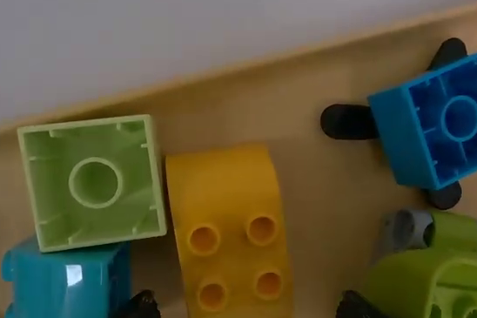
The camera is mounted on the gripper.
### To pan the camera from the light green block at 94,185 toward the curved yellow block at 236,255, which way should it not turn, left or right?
left

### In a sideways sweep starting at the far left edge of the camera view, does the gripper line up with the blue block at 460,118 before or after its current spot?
after

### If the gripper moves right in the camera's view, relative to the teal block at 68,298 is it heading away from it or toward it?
away from it

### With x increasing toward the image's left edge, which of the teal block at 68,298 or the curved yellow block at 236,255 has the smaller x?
the curved yellow block

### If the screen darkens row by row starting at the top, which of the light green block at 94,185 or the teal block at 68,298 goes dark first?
the light green block

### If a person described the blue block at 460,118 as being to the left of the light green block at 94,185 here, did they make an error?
yes

